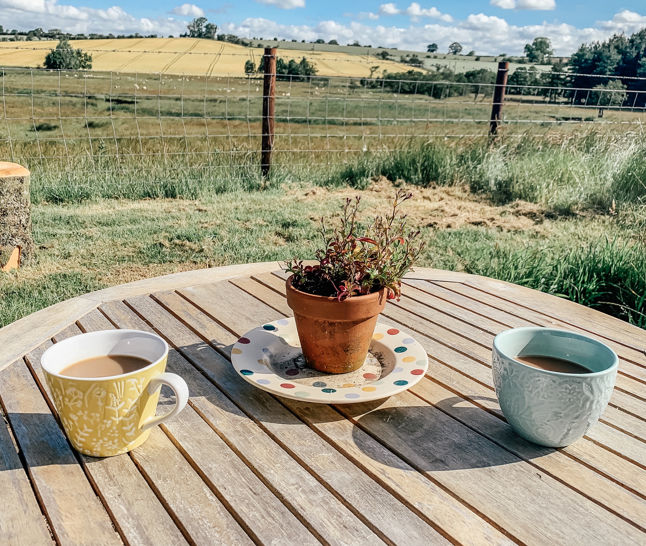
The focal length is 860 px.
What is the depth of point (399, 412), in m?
0.817
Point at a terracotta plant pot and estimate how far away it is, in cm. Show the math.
Position in the image: (335, 328)
Edges: (295, 319), (371, 335)
Size in the image = sqrt((371 - 295)^2 + (335 - 319)^2) = 78 px
Actual size: about 7.7 cm
Distance from the camera = focal length * actual size / size in the image = 860 * 7.7 / 78 = 84.9 cm
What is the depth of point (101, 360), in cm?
77.0
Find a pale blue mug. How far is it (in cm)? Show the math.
Position in the image: (548, 389)
Edges: (493, 358), (605, 406)
Size in the image = sqrt((605 - 493)^2 + (406 - 358)^2) = 122 px
Actual size: about 10.7 cm
Distance from the camera = focal length * actual size / size in the image = 860 * 10.7 / 122 = 75.4 cm
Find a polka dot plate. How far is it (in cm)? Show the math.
Position in the image: (311, 385)
Edges: (231, 360), (425, 372)
Size in the image = sqrt((425 - 231)^2 + (372 - 360)^2) = 194 px
Actual size: about 19.7 cm
Distance from the camera = focal length * actual size / size in the image = 860 * 19.7 / 194 = 87.3 cm
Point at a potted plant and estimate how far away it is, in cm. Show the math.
Position in the image: (349, 285)
Edges: (309, 365), (400, 189)
Size in the image = sqrt((400 - 309)^2 + (365 - 189)^2) = 198 px
Actual size: about 19.8 cm
Distance from the camera = focal length * actual size / size in the image = 860 * 19.8 / 198 = 86.0 cm
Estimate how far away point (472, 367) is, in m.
0.913
